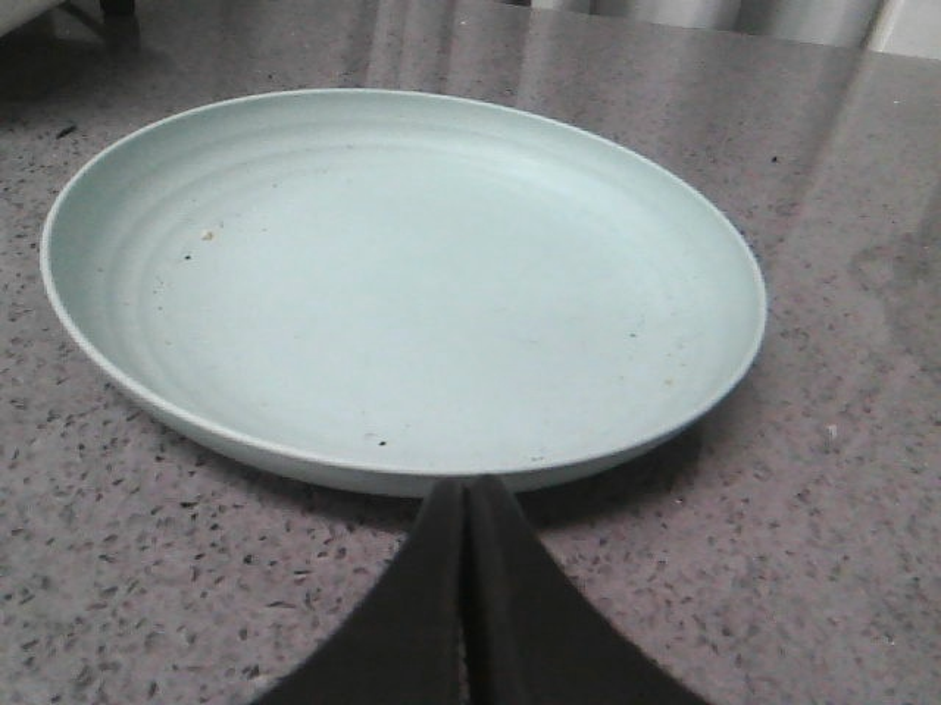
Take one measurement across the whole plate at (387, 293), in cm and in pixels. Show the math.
Actual size ≈ 18.2 cm
Opposite edges: (44, 265), (763, 321)
Size in the image = √((763 - 44)² + (321 - 265)²) = 721 px
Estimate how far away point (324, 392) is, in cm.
18.8
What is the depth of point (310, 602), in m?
0.143
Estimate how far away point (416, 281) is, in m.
0.233
